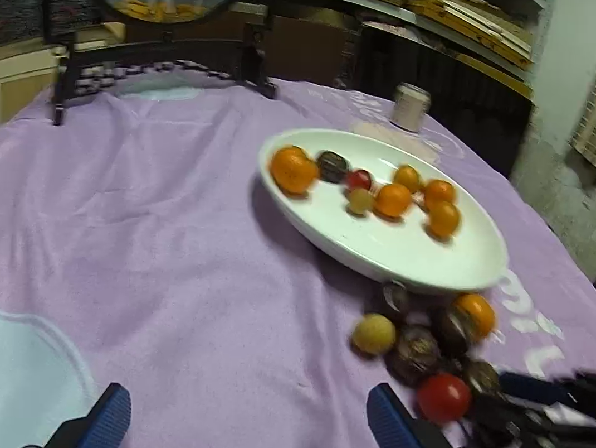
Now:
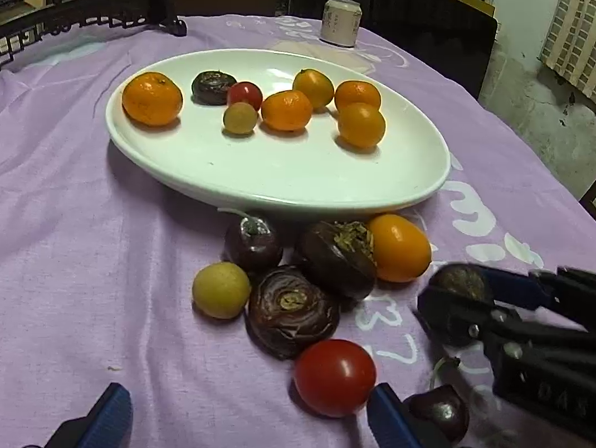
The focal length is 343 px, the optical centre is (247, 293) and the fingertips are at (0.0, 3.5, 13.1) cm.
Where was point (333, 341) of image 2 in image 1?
[444, 376]
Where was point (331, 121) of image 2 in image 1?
[418, 211]
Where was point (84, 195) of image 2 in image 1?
[242, 241]
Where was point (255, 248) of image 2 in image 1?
[397, 308]
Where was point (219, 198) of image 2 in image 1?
[362, 266]
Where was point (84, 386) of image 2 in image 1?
[278, 397]
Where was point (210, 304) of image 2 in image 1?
[374, 344]
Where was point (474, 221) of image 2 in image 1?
[517, 302]
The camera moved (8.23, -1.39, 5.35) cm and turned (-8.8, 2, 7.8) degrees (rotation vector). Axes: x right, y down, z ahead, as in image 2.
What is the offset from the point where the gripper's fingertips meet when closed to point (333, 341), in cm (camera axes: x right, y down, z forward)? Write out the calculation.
In image 1: (444, 376)
Lens distortion: too large to triangulate
Depth by eye: about 12.6 cm
Right of the camera = (x - centre x) * depth / focal length = (333 - 247) * 12.6 / 343 = 3.2 cm
Down from the camera = (y - centre y) * depth / focal length = (341 - 293) * 12.6 / 343 = 1.8 cm
From the fingertips = (right, down, depth) - fingertips = (3.2, 1.8, 12.6) - (0.0, 3.5, 13.1) = (3.2, -1.7, -0.5) cm
If I closed now, would that point be between the fingertips? maybe
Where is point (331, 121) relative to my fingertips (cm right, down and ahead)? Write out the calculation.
In image 1: (418, 211)
Lens distortion: too large to triangulate
Depth by eye: about 25.7 cm
Right of the camera: about 7.0 cm
Down from the camera: about -14.4 cm
From the fingertips = (right, down, depth) - fingertips = (7.0, -14.4, 25.7) - (0.0, 3.5, 13.1) = (7.0, -17.9, 12.6) cm
If I closed now, would that point be between the fingertips? no
